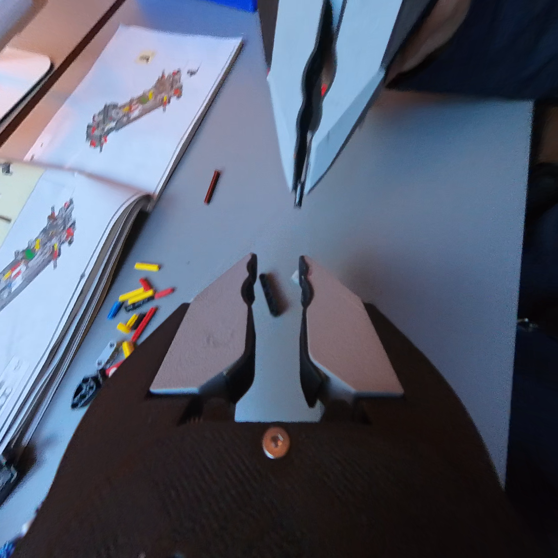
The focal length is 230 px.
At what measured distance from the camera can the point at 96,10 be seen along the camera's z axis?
379mm

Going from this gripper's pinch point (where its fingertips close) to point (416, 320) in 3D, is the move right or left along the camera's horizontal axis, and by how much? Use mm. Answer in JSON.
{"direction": "right", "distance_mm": 107}

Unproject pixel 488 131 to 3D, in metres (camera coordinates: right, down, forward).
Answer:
(0.203, -0.144, 0.227)

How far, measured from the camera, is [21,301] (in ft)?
0.69

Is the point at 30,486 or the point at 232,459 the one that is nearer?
the point at 232,459

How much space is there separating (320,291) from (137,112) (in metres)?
0.34

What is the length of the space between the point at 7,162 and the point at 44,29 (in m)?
0.32

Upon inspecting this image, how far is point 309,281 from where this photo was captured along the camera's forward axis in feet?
0.35

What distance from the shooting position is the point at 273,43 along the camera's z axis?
12.5 centimetres

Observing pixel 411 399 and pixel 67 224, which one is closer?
pixel 411 399

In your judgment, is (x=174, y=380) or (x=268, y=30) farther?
(x=268, y=30)

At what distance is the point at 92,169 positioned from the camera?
26.2cm

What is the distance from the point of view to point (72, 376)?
196 mm

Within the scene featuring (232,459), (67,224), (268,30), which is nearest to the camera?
(232,459)

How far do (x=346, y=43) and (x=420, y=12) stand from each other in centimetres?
3.1

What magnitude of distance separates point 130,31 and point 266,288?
17.47 inches

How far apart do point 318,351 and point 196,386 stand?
0.04 metres

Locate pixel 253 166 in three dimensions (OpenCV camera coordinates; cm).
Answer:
(-2.6, -11.7, 24.5)

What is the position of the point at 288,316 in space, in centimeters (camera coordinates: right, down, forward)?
(0.8, 3.1, 19.3)

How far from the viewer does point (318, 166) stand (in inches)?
5.13

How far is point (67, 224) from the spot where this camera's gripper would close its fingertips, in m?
0.22

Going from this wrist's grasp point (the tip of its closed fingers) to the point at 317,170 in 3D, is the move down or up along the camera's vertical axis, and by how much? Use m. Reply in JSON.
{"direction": "up", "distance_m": 0.046}

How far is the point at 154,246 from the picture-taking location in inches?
8.96

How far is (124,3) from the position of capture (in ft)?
1.24

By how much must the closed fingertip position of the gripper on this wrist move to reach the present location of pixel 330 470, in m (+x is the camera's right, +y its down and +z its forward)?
(0.010, 0.052, -0.106)

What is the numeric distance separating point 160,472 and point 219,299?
2.29 inches

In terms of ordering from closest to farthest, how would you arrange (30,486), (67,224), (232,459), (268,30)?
(232,459)
(268,30)
(30,486)
(67,224)
